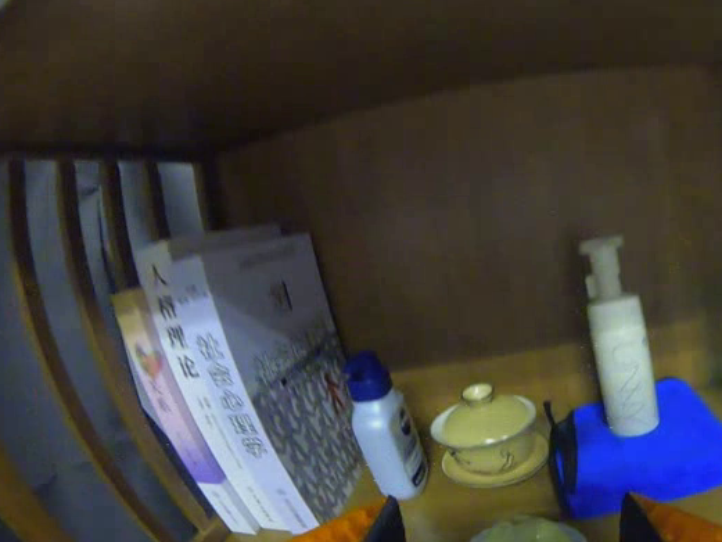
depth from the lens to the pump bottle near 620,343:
28.7 cm
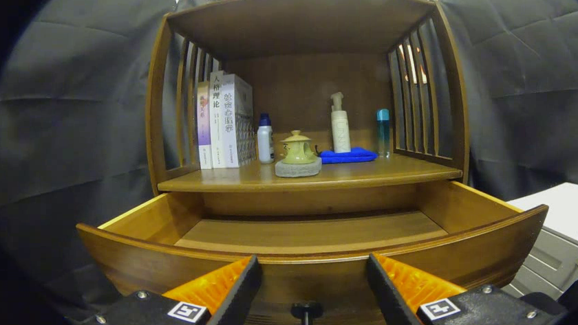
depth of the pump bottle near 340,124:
56.6 cm
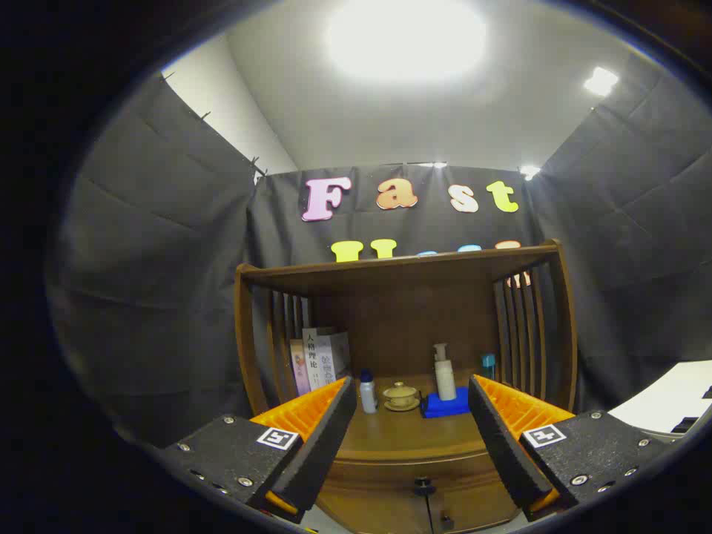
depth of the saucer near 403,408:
48.5 cm
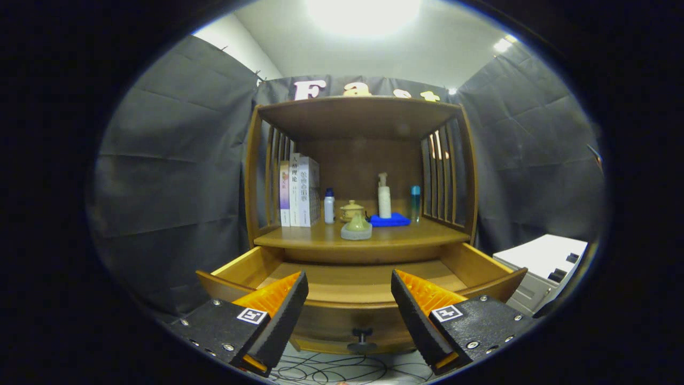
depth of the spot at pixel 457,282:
31.1 cm
